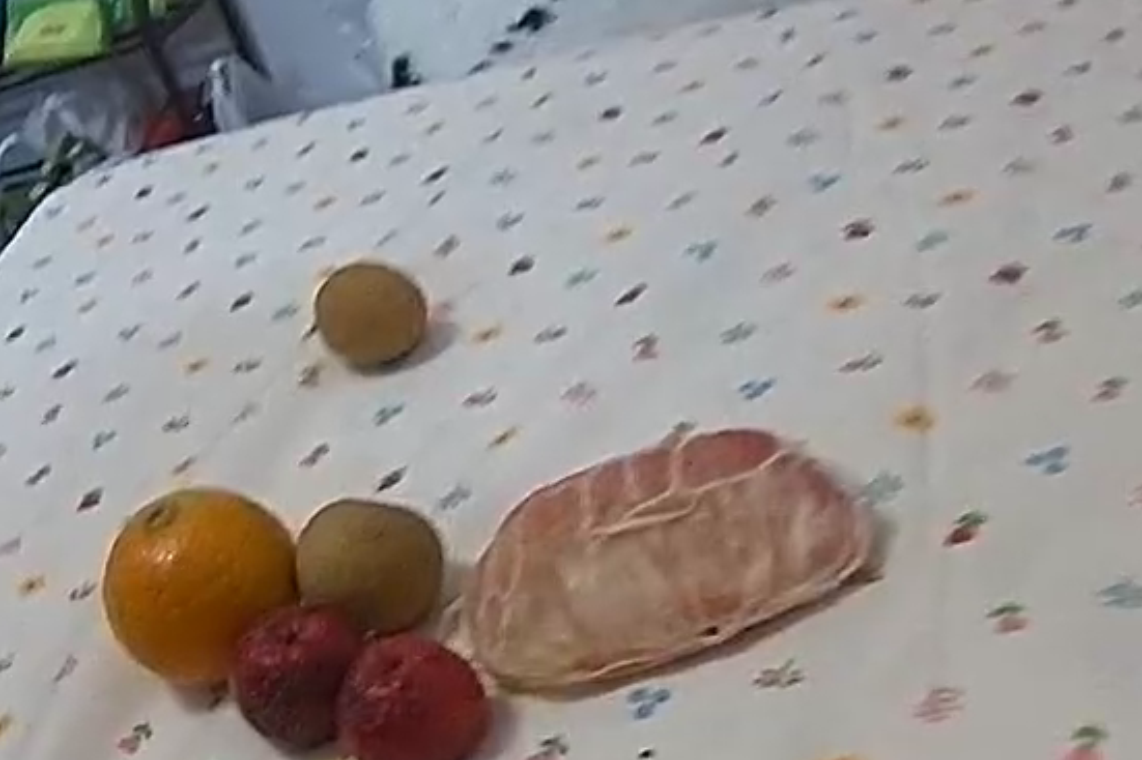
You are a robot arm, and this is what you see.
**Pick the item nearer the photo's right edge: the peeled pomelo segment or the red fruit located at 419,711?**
the peeled pomelo segment

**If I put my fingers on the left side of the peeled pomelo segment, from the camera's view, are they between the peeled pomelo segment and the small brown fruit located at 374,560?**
yes

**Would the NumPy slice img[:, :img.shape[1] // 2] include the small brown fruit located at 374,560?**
yes

